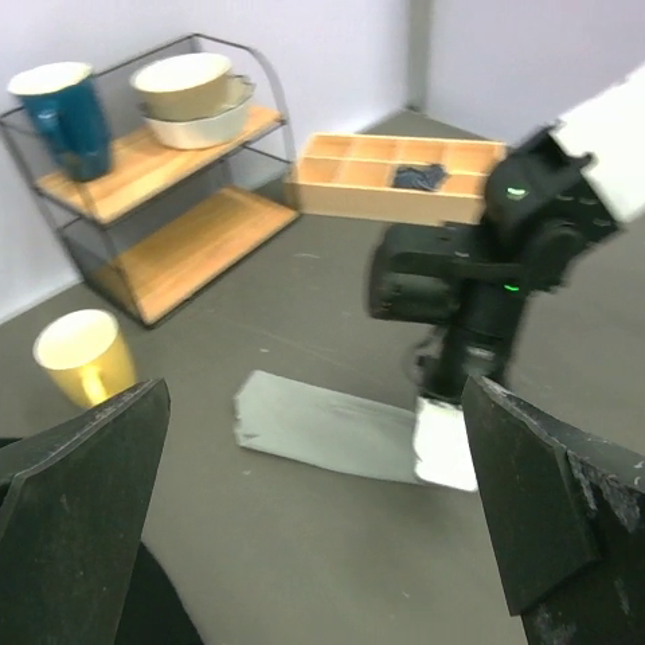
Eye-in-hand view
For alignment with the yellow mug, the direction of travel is left.
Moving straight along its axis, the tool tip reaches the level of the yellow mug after 9.3in.
